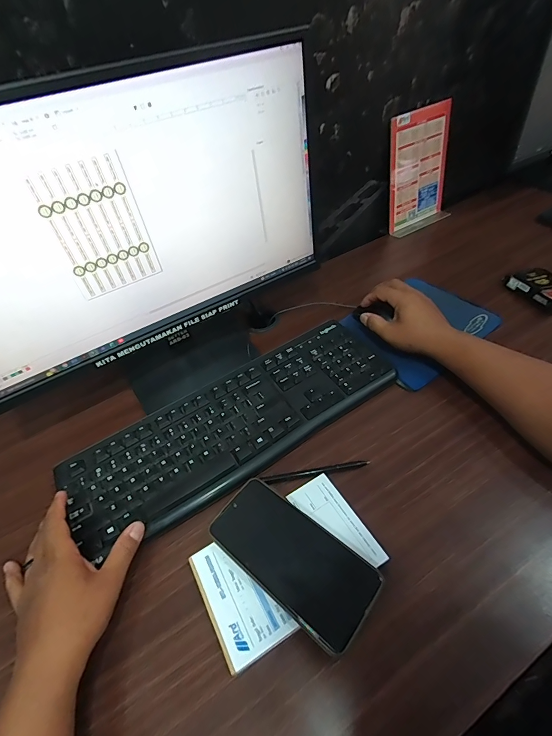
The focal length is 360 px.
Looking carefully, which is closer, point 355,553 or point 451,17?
point 355,553

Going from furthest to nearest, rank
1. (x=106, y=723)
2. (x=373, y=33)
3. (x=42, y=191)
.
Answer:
1. (x=373, y=33)
2. (x=42, y=191)
3. (x=106, y=723)

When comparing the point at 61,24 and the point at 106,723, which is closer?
the point at 106,723

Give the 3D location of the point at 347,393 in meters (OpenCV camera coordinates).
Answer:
(0.094, 0.034, 0.467)

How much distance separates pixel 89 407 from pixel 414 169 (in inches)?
29.46

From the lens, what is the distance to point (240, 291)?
1.733ft

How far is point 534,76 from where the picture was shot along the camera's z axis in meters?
0.640

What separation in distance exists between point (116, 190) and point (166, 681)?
466mm

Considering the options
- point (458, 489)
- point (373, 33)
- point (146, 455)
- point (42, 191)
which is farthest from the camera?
point (373, 33)

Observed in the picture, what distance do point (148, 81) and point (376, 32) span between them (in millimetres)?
418

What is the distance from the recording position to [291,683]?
29.0cm

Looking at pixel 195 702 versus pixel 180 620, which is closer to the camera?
pixel 195 702

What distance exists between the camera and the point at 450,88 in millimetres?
675

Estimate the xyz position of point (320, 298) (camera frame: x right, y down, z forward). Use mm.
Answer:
(89, -138, 706)

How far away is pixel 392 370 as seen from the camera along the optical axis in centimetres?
48.7

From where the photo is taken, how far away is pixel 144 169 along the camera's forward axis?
0.380 meters

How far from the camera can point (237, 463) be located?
0.419 m

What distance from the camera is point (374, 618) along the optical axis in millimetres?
311

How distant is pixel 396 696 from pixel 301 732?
3.06 inches

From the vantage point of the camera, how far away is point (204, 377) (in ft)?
1.778

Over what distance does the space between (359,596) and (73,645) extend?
0.238 m

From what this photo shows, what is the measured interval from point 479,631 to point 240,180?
1.704 ft

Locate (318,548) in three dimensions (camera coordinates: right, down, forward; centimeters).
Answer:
(4.1, 17.6, 34.7)
